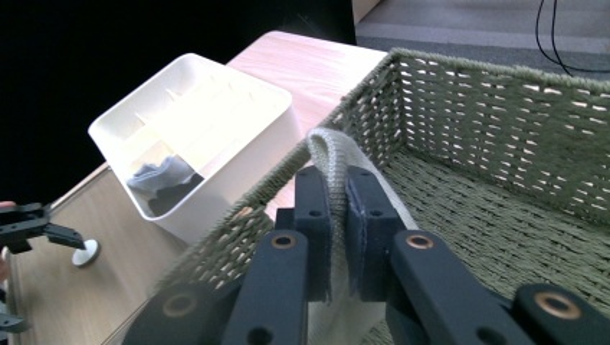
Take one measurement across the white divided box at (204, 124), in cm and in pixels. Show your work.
Actual size ≈ 20.2 cm
Endpoints: (130, 197), (251, 78)
Size in pixels = √((251 - 130)² + (197 - 78)²) = 170 px
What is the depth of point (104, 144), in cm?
43.5
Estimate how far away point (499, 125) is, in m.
0.239
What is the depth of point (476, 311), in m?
0.051
